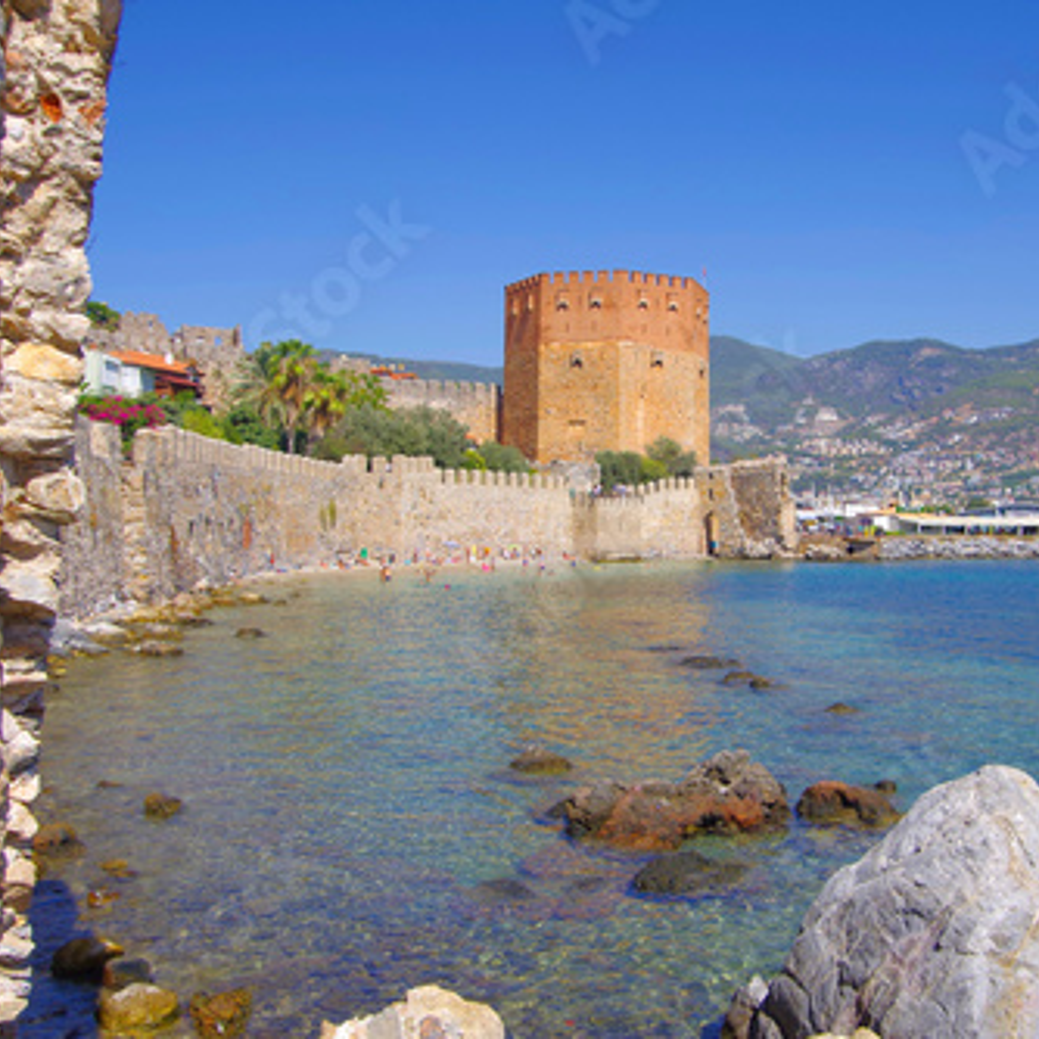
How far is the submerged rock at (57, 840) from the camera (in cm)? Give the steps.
Edge pixels: (33, 842), (81, 842)
Real span ~ 27.5 cm
Span in the image = 81 - 33 = 48 px
Focal length ~ 1110 px
Depth = focal length * real span / span in the image = 1110 * 27.5 / 48 = 635.9 cm
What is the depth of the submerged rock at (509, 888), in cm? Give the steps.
Edge pixels: (475, 891), (533, 891)
Real span ~ 32.4 cm
Span in the image = 533 - 475 = 58 px
Depth = focal length * real span / span in the image = 1110 * 32.4 / 58 = 620.1 cm
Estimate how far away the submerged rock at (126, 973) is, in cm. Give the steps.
Edge pixels: (102, 973), (151, 973)
Real span ~ 21.1 cm
Span in the image = 151 - 102 = 49 px
Depth = focal length * real span / span in the image = 1110 * 21.1 / 49 = 478.0 cm
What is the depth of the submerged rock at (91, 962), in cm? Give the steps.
Edge pixels: (52, 954), (122, 954)
Real span ~ 31.1 cm
Span in the image = 122 - 52 = 70 px
Depth = focal length * real span / span in the image = 1110 * 31.1 / 70 = 493.2 cm
